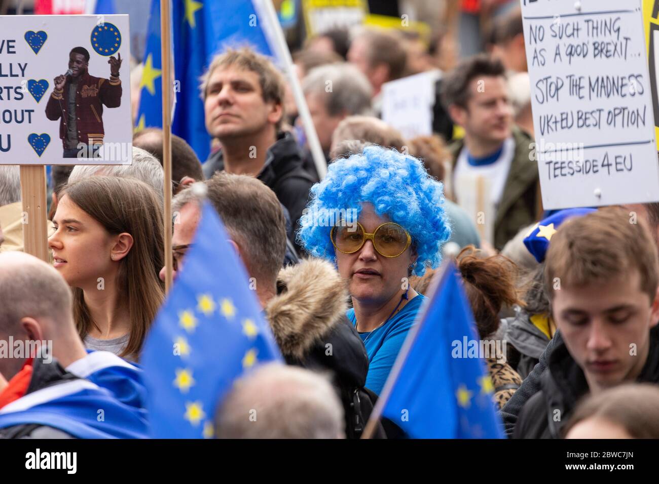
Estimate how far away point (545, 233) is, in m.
4.05
